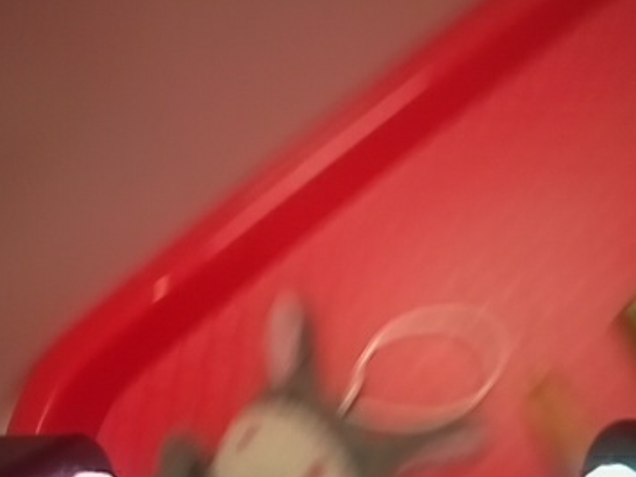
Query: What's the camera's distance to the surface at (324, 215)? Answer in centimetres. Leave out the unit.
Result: 18.1
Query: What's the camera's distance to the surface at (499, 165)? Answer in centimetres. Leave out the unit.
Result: 17.7
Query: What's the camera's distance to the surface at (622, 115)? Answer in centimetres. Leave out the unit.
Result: 17.4
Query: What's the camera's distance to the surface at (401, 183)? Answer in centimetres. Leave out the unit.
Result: 18.1
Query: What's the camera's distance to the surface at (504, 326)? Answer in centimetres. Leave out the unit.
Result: 16.3
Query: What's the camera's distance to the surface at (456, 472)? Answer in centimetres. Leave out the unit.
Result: 15.4
